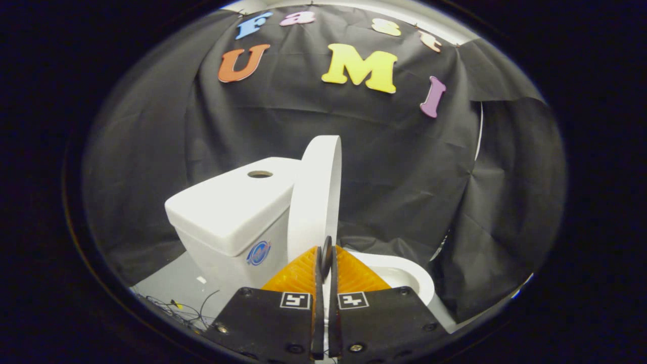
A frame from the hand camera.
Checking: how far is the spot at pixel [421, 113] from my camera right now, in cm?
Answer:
Around 74.7 cm
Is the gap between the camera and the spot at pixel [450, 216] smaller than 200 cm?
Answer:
Yes
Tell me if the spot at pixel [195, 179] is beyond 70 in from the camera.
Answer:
No
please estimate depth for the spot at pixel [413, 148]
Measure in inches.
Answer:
Around 33.6 in
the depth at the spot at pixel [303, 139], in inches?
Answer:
Around 33.3 in
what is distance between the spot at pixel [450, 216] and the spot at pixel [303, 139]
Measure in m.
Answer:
Around 1.150 m
